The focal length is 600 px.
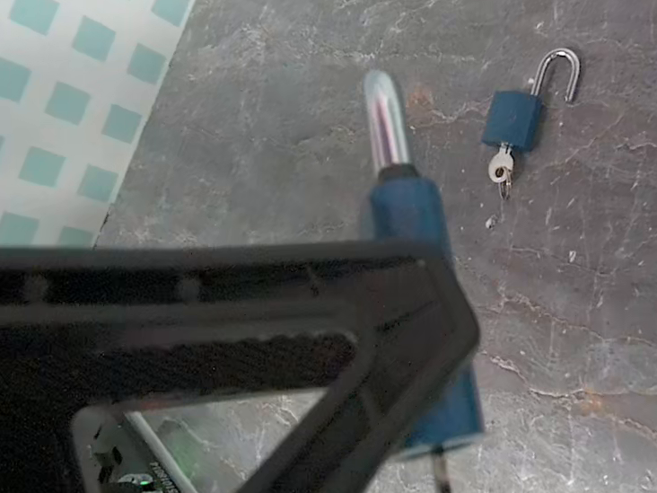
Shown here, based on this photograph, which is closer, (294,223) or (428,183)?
(428,183)

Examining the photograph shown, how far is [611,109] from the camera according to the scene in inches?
9.65

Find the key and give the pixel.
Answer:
[444, 482]

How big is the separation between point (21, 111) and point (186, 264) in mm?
587

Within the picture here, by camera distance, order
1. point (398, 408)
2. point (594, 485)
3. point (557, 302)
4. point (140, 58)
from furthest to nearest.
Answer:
point (140, 58)
point (557, 302)
point (594, 485)
point (398, 408)

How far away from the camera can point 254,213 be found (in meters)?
0.425

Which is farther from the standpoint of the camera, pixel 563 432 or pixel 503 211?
pixel 503 211

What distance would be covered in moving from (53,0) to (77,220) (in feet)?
0.630

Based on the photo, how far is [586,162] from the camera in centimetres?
25.0

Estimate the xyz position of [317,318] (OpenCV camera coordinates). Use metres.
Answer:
(-0.001, 0.008, 0.076)

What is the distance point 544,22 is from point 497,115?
5.2cm

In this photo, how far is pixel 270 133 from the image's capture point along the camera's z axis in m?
0.432

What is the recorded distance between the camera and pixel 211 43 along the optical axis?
52.0 centimetres

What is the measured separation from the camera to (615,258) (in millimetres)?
231

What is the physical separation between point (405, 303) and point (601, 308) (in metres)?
0.188

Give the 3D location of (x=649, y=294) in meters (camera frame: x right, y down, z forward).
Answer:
(0.127, 0.018, 0.218)

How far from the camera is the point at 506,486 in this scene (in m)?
0.249

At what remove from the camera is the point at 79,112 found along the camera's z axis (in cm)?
62.4
